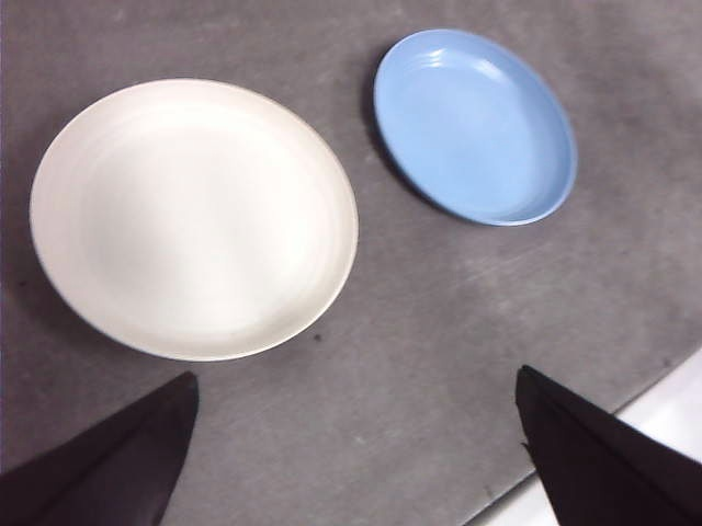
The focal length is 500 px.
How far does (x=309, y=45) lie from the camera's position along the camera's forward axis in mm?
439

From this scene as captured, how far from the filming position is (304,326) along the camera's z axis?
0.327 metres

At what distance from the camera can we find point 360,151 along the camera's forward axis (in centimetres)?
41.8

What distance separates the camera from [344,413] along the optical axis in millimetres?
338

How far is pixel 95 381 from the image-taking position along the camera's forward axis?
0.294 meters

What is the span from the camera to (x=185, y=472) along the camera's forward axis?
29.4cm

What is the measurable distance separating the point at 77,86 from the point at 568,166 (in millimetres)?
412

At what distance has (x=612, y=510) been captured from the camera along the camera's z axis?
83 millimetres

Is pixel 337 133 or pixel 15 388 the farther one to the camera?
pixel 337 133

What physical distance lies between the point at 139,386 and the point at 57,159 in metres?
0.148

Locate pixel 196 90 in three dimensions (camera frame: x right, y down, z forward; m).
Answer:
(-0.116, -0.125, 0.359)

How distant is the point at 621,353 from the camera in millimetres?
437

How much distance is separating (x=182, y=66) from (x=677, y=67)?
59.9cm

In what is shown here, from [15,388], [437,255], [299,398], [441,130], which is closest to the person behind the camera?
[15,388]

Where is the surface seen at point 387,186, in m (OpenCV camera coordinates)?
(0.024, -0.064, 0.416)

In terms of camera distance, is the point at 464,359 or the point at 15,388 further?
the point at 464,359

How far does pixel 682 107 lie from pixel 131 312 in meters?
0.645

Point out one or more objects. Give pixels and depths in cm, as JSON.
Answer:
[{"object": "white plate", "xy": [193, 217], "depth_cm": 34.6}]
